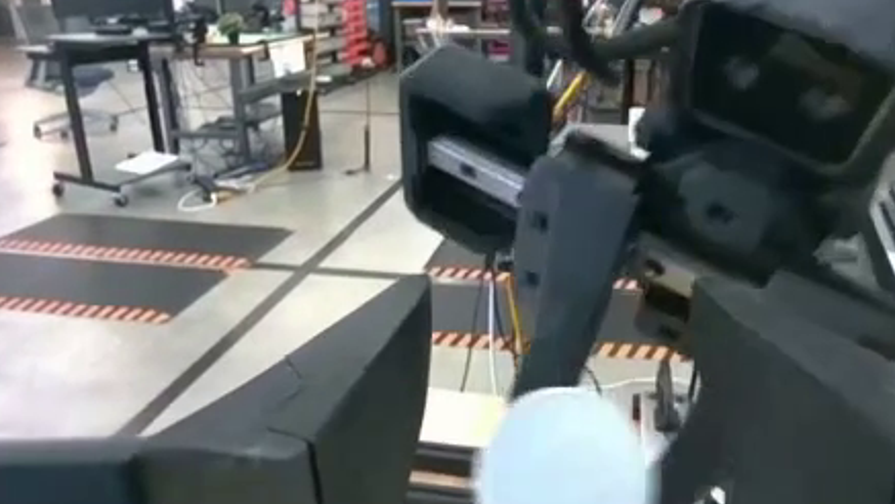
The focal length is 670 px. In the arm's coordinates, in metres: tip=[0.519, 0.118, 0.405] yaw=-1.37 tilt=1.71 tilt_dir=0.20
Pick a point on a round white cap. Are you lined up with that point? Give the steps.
Round white cap: pixel (564, 470)
Going straight down, the gripper lands at: (564, 385)
Error right in the picture ≈ 0.000 m
Error up in the picture ≈ -0.009 m
Picture right, in the arm's axes = (cos(yaw), sin(yaw)) = (cos(-1.37), sin(-1.37)) = (0.199, -0.980)
Picture up, in the arm's axes = (-sin(yaw), cos(yaw)) = (0.980, 0.199)
Move = error right × picture right + error up × picture up = 0.000 × (0.199, -0.980) + (-0.009) × (0.980, 0.199) = (-0.009, -0.002) m
Target = tip + move = (0.519, 0.118) + (-0.009, -0.002) = (0.510, 0.116) m
Distance to move = √((-0.009)² + (-0.002)²) = 0.009 m
Lined up (within 0.02 m)? 0.009 < 0.02, so yes
